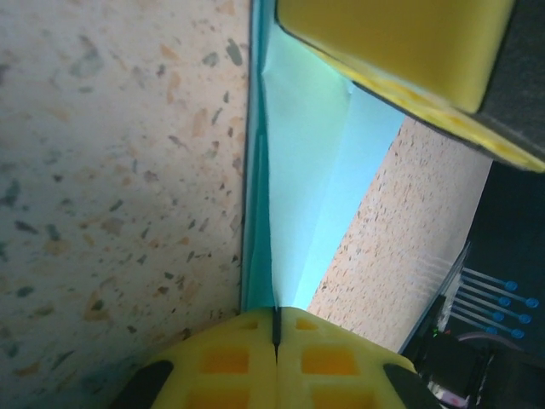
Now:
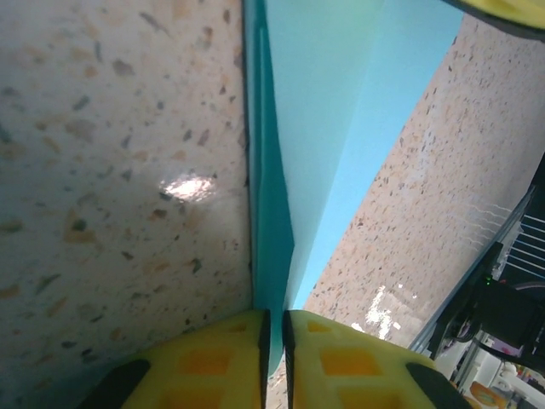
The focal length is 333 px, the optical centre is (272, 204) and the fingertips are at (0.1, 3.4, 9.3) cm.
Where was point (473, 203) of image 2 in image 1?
[419, 259]
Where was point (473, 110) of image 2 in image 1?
[415, 184]
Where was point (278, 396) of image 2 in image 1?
out of view
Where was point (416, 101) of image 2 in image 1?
[370, 181]
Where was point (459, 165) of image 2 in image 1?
[406, 229]
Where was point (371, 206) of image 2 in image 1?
[333, 271]
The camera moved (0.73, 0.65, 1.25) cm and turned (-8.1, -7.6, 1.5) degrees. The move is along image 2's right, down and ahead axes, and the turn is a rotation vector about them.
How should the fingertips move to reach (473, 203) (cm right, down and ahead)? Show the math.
In image 1: (419, 259)
Lens distortion: small
Corrected for the turn = (419, 259) rotated by (8.1, 7.6, -1.5) degrees = (474, 209)
Parallax in y = 209 - 203 = 6 px, too small to triangulate
Depth by eye ~ 25.0 cm
Right of the camera = (x - centre x) * depth / focal length = (473 - 272) * 25.0 / 333 = 15.1 cm
Down from the camera = (y - centre y) * depth / focal length = (203 - 204) * 25.0 / 333 = -0.1 cm
From the fingertips = (right, down, depth) - fingertips = (15.1, -0.1, 25.0) - (0.1, 3.4, 9.3) = (15.0, -3.5, 15.7) cm
Between the fingers? no
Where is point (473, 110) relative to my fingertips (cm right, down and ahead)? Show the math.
In image 1: (415, 184)
Lens distortion: small
Corrected for the turn = (415, 184) rotated by (8.1, 7.6, -1.5) degrees = (473, 128)
Parallax in y = 128 - 110 = 18 px
Pixels from centre = 128 - 204 = -76 px
Depth = (focal length * move down - pixels from centre * move ahead) / parallax = (333 * 0.65 - (-76) * 1.25) / 18 = (216.45 - (-95)) / 18 = 311.45 / 18 = 17.3 cm
Right of the camera ~ 10.6 cm
Down from the camera ~ -4.9 cm
From the fingertips = (right, down, depth) - fingertips = (10.6, -4.9, 17.3) - (0.1, 3.4, 9.3) = (10.5, -8.3, 8.0) cm
Between the fingers? no
